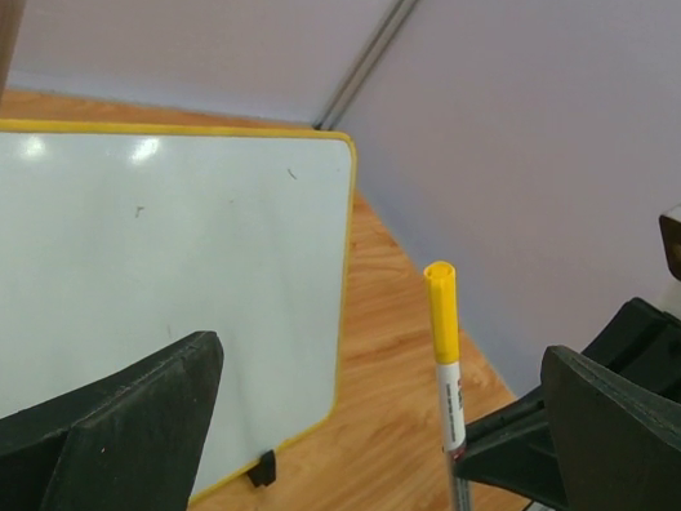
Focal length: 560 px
The side offset from the fingertips to the marker works out to 0.8 in right.
The Euclidean distance from the gripper fingertips to the whiteboard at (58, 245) is 9.0 in.
The marker is at a depth of 8.6 in.
